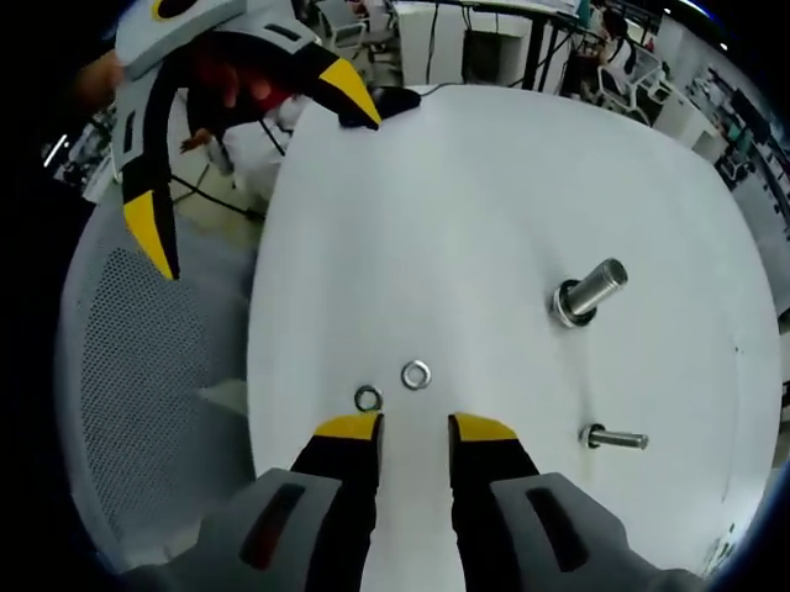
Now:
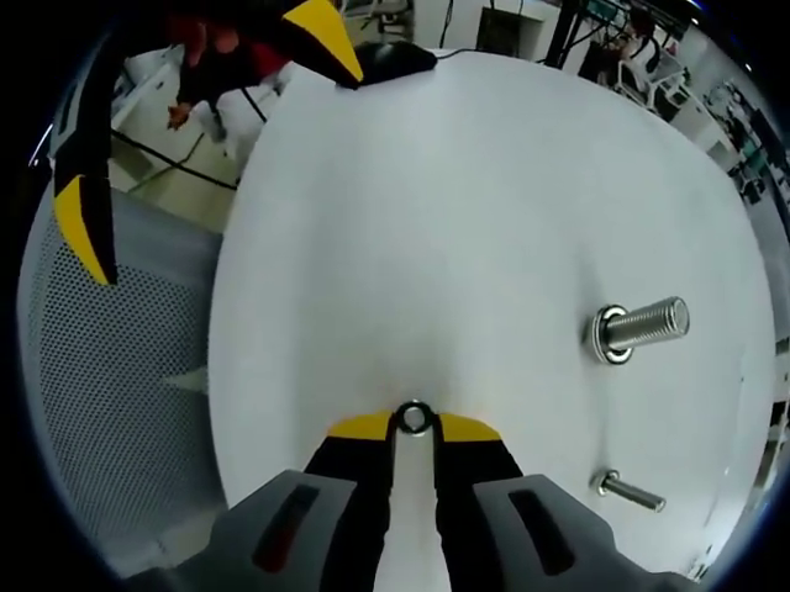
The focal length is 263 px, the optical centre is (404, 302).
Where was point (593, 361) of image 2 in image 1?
[561, 327]
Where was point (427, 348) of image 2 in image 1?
[424, 322]
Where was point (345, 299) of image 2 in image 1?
[361, 291]
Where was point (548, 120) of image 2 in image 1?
[518, 140]
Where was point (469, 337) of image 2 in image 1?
[455, 312]
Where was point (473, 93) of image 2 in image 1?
[453, 124]
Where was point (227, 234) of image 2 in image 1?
[262, 250]
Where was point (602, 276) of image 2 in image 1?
[565, 261]
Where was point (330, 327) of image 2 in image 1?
[350, 312]
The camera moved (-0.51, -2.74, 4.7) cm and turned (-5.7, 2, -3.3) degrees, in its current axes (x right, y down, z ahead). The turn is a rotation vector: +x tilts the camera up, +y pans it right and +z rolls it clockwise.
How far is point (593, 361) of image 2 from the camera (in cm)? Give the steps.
Match in image 1: (561, 327)
Lens distortion: too large to triangulate
Depth by eye ≈ 12.7 cm
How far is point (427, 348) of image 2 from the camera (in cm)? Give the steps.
Match in image 1: (424, 322)
Lens distortion: small
Without the rotation = (424, 322) rotated by (5.7, -2, 3.3) degrees = (414, 297)
Disparity in y = 297 - 348 = -51 px
Pixels from centre = 297 - 302 = -5 px
Depth = (focal length × move down - pixels from centre × move ahead) / disparity = (263 × (-2.74) - (-5) × 4.7) / (-51) = (-720.62 - (-23.5)) / (-51) = -697.12 / (-51) = 13.7 cm
